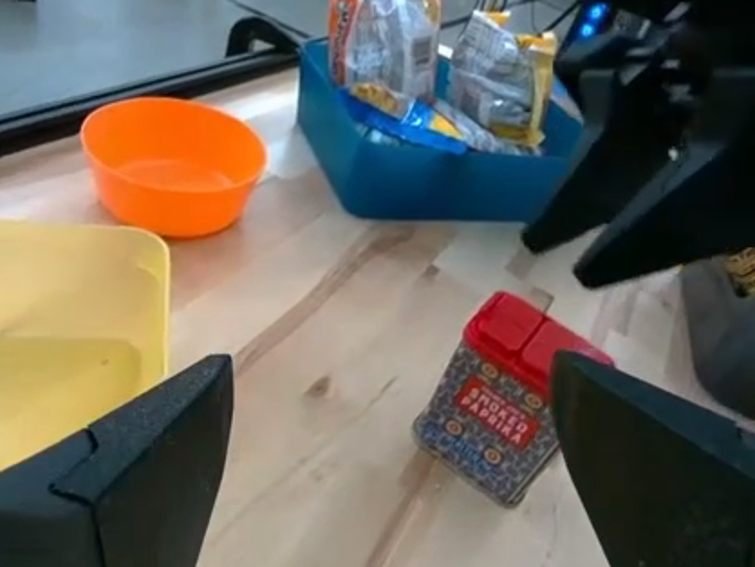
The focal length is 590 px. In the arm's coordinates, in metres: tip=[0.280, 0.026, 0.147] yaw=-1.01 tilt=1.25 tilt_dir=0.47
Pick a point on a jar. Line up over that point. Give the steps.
Jar: pixel (497, 401)
Going straight down, the gripper lands: below the image
Offset right in the image ≈ 0.091 m
Offset up in the image ≈ 0.096 m
Image right, in the arm's axes = (cos(yaw), sin(yaw)) = (cos(-1.01), sin(-1.01)) = (0.532, -0.847)
Image up, in the arm's axes = (-sin(yaw), cos(yaw)) = (0.847, 0.532)
Move = offset right × image right + offset up × image up = 0.091 × (0.532, -0.847) + 0.096 × (0.847, 0.532) = (0.130, -0.026) m
Goal = tip + move = (0.280, 0.026) + (0.130, -0.026) = (0.410, 0.000) m
Length of the move = √(0.130² + (-0.026)²) = 0.133 m
Lined up before the move (within 0.02 m)? 0.133 ≥ 0.02, so no
